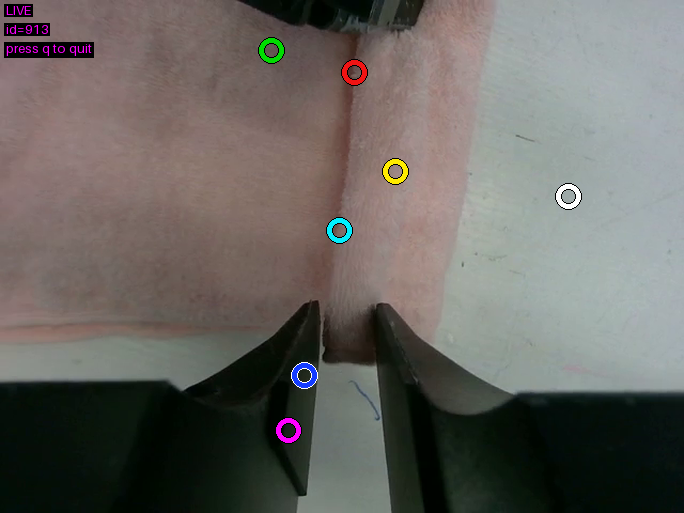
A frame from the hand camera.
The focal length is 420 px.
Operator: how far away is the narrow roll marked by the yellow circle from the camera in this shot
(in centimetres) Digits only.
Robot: 17.6
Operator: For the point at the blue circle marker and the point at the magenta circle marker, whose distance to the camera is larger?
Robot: point at the blue circle marker
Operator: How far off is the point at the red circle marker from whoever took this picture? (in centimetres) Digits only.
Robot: 17.7
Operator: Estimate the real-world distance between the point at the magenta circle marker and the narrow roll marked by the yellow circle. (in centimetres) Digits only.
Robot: 12.4
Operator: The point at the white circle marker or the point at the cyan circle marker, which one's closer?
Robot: point at the cyan circle marker
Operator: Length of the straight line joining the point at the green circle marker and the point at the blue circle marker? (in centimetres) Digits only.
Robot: 14.5
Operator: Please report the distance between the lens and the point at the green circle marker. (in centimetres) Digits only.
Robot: 18.1
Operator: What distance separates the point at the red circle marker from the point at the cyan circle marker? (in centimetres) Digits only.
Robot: 6.8
